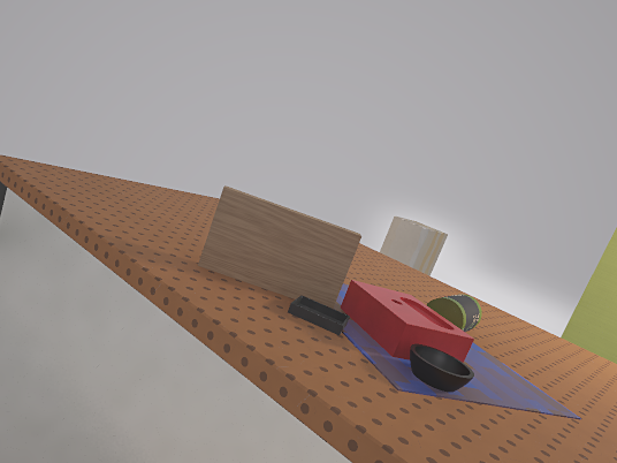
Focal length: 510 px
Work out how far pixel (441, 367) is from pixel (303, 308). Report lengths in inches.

6.5 inches.

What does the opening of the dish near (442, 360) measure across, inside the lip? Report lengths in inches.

2.4 inches.

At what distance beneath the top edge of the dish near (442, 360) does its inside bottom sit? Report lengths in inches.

0.8 inches.

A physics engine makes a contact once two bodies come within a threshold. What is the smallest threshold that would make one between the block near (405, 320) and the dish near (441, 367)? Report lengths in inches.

0.2 inches.

